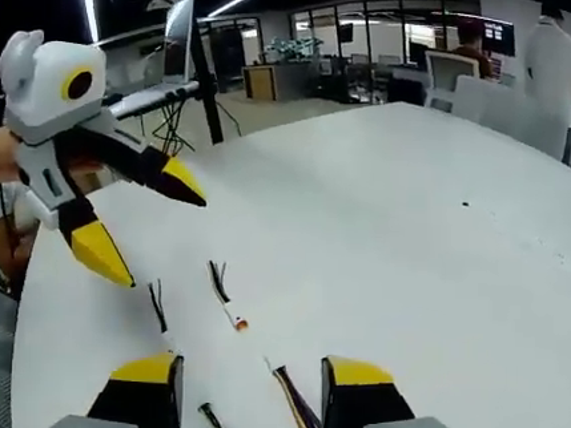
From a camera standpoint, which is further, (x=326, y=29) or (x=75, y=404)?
(x=326, y=29)

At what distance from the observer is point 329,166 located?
46.5 cm

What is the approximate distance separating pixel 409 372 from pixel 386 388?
122 millimetres

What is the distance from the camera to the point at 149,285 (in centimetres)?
25.7

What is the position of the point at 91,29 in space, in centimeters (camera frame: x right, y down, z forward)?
(-327.4, -348.0, 333.4)

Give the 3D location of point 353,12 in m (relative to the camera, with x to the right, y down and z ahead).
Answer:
(1.369, -3.659, 4.049)

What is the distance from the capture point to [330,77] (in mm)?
4529

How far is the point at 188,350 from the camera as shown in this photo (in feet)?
0.64

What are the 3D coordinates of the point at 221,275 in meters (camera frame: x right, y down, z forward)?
(-0.062, 0.061, 0.265)

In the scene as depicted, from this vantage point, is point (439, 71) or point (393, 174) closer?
point (393, 174)

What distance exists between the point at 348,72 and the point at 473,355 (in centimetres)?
510.5

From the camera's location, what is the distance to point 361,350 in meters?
0.19

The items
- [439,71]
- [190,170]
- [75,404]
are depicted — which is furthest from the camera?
[439,71]

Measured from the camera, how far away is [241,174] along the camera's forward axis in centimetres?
46.4

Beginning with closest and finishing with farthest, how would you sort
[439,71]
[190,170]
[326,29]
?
[190,170] < [439,71] < [326,29]

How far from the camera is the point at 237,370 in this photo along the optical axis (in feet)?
0.59

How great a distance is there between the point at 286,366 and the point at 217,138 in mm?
709

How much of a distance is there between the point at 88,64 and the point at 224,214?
0.25 meters

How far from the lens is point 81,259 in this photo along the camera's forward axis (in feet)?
0.48

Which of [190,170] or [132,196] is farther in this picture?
[190,170]

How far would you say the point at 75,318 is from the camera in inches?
8.45

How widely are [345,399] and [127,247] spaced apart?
12.96 inches

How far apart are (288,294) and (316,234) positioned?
0.298 ft
